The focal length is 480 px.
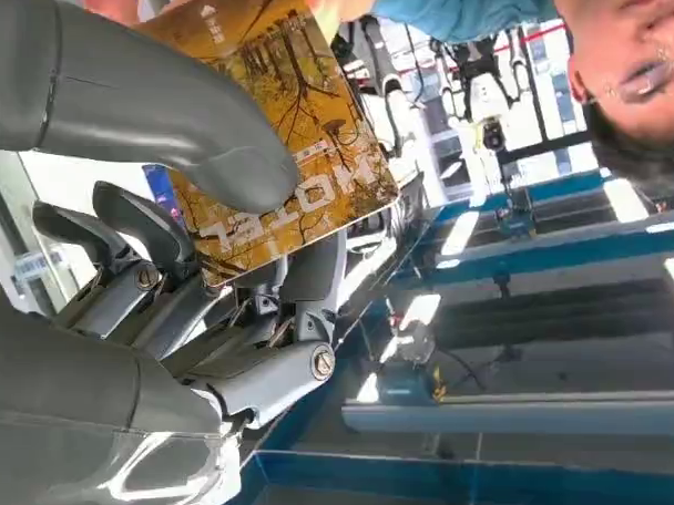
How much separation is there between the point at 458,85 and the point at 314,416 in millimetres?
2953

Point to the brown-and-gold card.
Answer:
(284,120)

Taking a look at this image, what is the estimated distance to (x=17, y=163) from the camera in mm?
2904

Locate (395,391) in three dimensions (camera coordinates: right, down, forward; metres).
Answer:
(0.258, 0.634, 2.214)

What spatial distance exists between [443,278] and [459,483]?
88.01 inches

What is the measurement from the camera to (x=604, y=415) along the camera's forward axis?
2.158 metres

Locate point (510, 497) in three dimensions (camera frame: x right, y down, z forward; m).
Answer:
(0.722, 1.033, 2.073)

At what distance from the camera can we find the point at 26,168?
284.8 cm

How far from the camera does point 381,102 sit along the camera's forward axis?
86.04 inches

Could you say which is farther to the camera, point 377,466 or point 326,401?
point 326,401

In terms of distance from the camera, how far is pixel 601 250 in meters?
3.805

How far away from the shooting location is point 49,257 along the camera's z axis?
2.978m

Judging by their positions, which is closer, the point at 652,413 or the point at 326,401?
the point at 652,413

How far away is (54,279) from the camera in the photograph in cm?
306.6

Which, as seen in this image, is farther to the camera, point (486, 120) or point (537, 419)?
point (486, 120)

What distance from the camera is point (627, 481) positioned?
6.192ft

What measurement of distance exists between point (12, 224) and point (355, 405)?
261.5cm

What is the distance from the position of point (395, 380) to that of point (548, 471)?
68.7 cm
